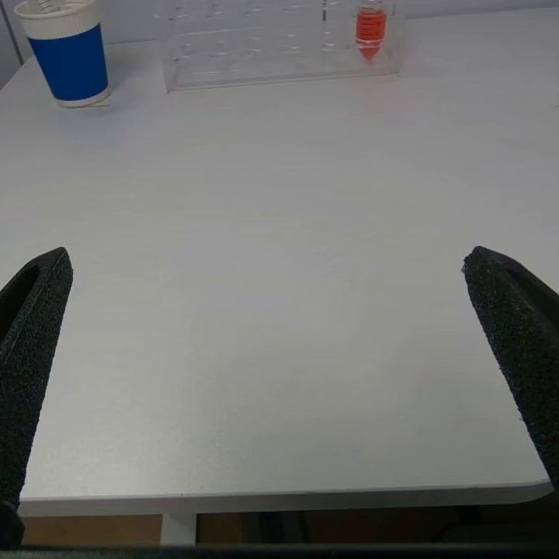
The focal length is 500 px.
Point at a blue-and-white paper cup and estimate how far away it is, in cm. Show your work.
Position in the image: (64, 32)
Opposite edges: (36, 56), (103, 47)
Apparent span = sqrt((103 - 36)^2 + (56 - 47)^2) = 68 px
Real span ≈ 6.6 cm
Depth = focal length * real span / apparent span = 500 * 6.6 / 68 = 48.5 cm
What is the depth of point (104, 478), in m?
0.222
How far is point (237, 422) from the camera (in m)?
0.236
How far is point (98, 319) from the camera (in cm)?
29.3
